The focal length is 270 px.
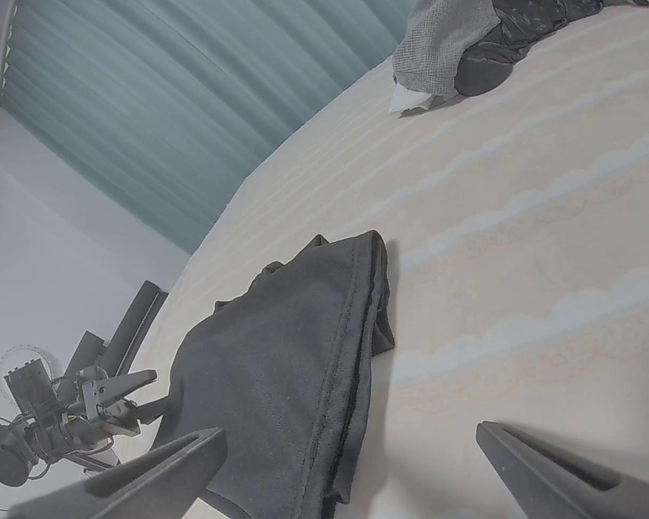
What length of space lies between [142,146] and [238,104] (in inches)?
33.49

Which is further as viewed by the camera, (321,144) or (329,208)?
(321,144)

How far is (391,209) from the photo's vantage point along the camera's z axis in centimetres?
23.1

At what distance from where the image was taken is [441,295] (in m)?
0.14

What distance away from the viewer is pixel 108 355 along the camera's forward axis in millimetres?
1750

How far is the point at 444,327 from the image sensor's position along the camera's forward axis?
12.7 centimetres

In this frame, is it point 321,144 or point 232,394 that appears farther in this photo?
point 321,144

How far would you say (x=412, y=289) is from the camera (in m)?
0.16

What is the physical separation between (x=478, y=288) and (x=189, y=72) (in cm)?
189.2

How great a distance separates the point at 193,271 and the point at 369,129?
2.377 ft

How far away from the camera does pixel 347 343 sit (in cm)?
14.3

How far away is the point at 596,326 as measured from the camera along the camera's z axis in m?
0.07

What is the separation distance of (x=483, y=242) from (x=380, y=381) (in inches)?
3.79

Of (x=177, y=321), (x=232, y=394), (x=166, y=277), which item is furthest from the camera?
(x=166, y=277)

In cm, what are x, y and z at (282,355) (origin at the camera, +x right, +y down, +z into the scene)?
(-2.6, 5.8, 16.2)

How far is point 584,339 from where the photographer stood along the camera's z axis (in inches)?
2.95

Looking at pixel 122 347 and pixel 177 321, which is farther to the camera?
pixel 122 347

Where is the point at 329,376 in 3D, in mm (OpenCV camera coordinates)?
(2, 60, 134)

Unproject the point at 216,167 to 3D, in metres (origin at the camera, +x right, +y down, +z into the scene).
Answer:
(-0.747, -0.644, 1.845)

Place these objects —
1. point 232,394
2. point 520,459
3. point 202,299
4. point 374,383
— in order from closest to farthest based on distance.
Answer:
1. point 520,459
2. point 374,383
3. point 232,394
4. point 202,299

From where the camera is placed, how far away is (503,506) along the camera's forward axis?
0.195 feet

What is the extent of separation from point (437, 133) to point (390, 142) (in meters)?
0.08

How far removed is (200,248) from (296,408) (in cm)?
108.7
